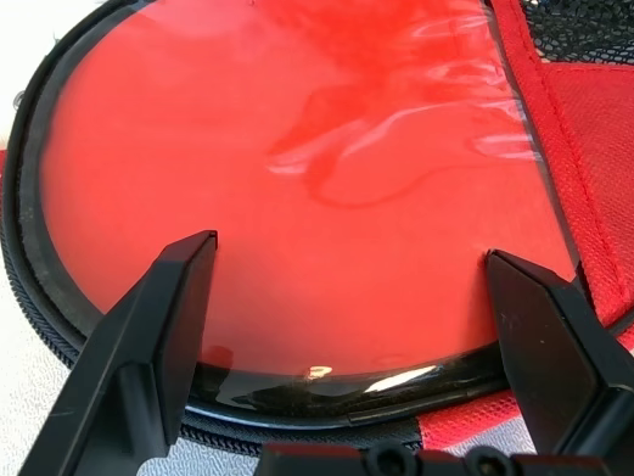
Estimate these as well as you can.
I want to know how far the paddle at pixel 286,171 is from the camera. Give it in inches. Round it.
roughly 5 inches
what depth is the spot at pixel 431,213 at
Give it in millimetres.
roughly 129 millimetres
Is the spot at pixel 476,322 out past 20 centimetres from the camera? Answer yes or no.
no
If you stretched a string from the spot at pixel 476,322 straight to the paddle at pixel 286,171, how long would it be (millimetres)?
roughly 66 millimetres
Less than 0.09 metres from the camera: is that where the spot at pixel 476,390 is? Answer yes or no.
no
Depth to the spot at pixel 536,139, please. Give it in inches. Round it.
roughly 6 inches
